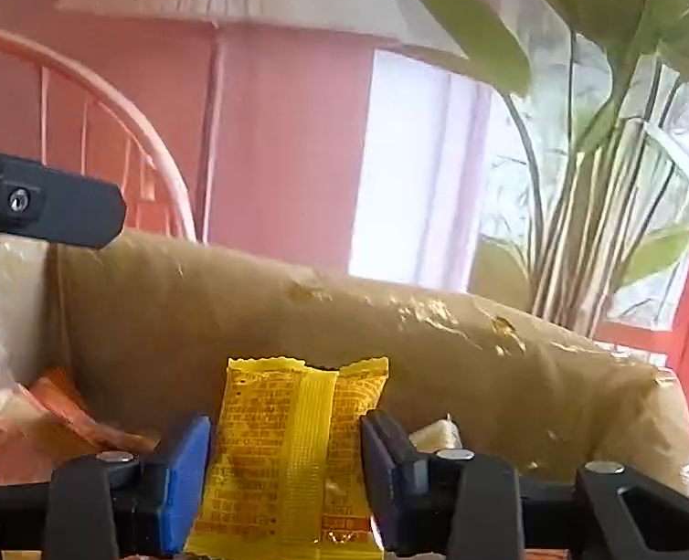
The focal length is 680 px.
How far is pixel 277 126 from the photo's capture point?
45.7 centimetres

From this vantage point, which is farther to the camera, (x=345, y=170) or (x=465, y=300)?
(x=345, y=170)

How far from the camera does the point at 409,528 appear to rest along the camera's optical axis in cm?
9.4

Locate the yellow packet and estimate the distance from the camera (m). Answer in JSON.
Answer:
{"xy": [295, 464], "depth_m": 0.131}

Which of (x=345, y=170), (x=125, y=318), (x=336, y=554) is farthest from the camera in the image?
(x=345, y=170)

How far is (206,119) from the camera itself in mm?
453

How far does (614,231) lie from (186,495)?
17.72 inches

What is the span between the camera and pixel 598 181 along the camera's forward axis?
18.48 inches

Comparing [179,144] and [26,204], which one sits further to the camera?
[179,144]

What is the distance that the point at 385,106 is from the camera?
454 mm

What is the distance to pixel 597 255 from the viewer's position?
49.0cm

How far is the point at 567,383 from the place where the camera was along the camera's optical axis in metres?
0.26

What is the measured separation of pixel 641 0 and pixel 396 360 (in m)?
0.33

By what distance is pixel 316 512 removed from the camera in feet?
0.42

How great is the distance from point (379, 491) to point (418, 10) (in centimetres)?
38.6

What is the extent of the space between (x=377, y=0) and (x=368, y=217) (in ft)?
0.50

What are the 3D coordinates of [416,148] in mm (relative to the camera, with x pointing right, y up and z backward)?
(50, 91, -467)

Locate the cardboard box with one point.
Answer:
(377, 345)

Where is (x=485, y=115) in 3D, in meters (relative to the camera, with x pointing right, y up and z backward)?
(0.099, 0.113, -0.459)
